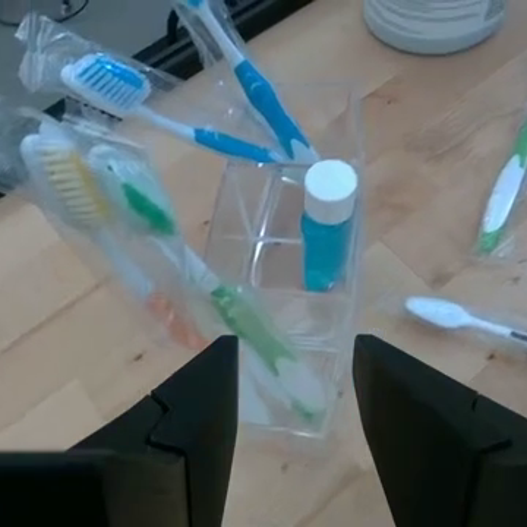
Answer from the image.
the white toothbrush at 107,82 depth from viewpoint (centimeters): 17
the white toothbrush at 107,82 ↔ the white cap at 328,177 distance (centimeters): 10
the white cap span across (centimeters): 2
